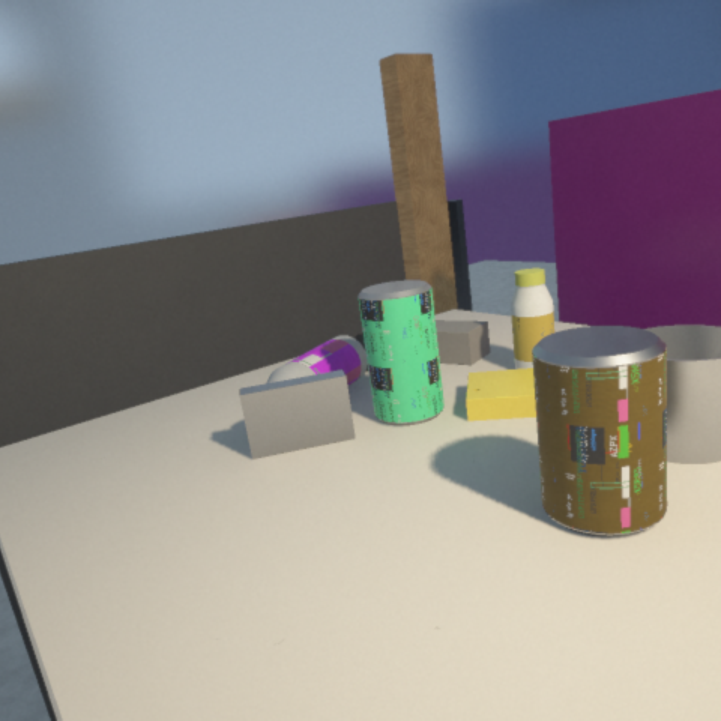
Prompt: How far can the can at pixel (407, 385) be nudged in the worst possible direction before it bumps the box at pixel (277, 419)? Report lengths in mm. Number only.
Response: 27

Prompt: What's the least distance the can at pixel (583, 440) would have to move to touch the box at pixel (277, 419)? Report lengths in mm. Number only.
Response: 191

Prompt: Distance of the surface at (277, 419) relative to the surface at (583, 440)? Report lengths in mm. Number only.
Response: 274

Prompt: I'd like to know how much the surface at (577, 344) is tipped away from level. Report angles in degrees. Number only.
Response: 0

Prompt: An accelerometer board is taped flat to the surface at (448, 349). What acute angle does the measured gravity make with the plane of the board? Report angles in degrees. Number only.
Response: 0

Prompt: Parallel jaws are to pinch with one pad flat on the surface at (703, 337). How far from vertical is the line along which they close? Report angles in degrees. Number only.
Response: 88

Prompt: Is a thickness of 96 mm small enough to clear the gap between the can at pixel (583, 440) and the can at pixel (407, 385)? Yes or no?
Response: Yes.

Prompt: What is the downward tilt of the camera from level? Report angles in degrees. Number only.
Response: 16

